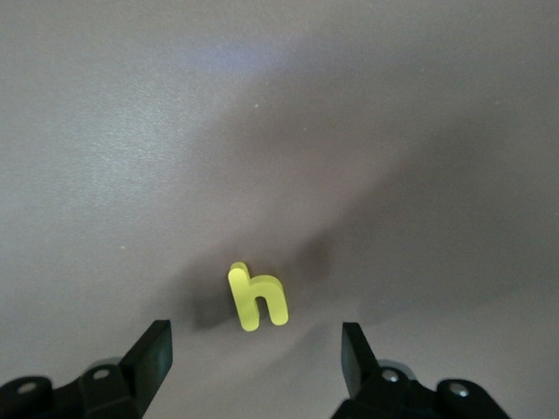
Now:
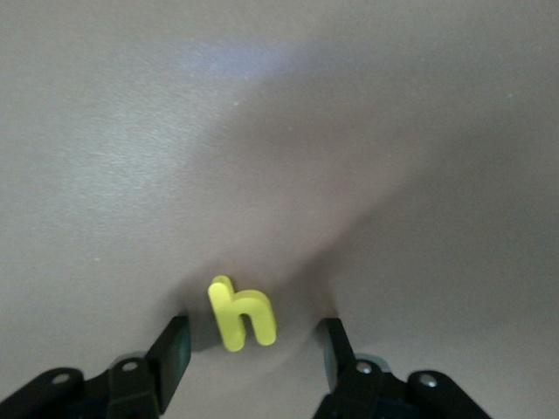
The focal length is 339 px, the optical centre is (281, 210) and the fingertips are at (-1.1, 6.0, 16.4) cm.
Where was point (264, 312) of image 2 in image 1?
[279, 295]
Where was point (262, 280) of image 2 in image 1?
[275, 265]
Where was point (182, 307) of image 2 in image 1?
[197, 288]
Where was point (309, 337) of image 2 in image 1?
[318, 316]
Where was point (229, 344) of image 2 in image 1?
[245, 324]
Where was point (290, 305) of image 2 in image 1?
[300, 287]
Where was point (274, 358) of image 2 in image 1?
[285, 334]
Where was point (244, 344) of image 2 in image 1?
[258, 324]
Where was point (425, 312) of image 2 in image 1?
[420, 294]
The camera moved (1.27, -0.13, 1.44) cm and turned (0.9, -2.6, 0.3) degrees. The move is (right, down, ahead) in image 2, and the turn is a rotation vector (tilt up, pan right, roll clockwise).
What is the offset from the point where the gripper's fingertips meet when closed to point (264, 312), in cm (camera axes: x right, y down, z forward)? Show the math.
Same point in image 1: (279, 295)
Lens distortion: small
Without the rotation = (279, 295) rotated by (-0.9, 2.6, -0.3) degrees = (295, 301)
Parallax in x = 295 - 264 = 31 px
Pixels from centre = 295 - 281 = 14 px
Depth = (focal length · move right - pixels from centre · move ahead) / parallax = (339 · 1.27 - 14 · 1.44) / 31 = (430.53 - 20.16) / 31 = 410.37 / 31 = 13.2 cm
Right of the camera = (x - centre x) · depth / focal length = (264 - 281) · 13.2 / 339 = -0.7 cm
Down from the camera = (y - centre y) · depth / focal length = (312 - 210) · 13.2 / 339 = 4.0 cm
Offset = (right, down, depth) - fingertips = (-0.7, 4.0, 13.2) - (-1.1, 6.0, 16.4) = (0.4, -2.0, -3.2) cm
If I closed now, would that point be between the fingertips? no
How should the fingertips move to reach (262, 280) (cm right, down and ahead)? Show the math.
Same point in image 1: (275, 265)
Lens distortion: small
Without the rotation = (275, 265) rotated by (-0.9, 2.6, -0.3) degrees = (291, 270)
Parallax in x = 291 - 262 = 29 px
Pixels from centre = 291 - 281 = 10 px
Depth = (focal length · move right - pixels from centre · move ahead) / parallax = (339 · 1.27 - 10 · 1.44) / 29 = (430.53 - 14.4) / 29 = 416.13 / 29 = 14.3 cm
Right of the camera = (x - centre x) · depth / focal length = (262 - 281) · 14.3 / 339 = -0.8 cm
Down from the camera = (y - centre y) · depth / focal length = (280 - 210) · 14.3 / 339 = 3.0 cm
Offset = (right, down, depth) - fingertips = (-0.8, 3.0, 14.3) - (-1.1, 6.0, 16.4) = (0.3, -3.0, -2.1) cm
If I closed now, would that point be between the fingertips? no
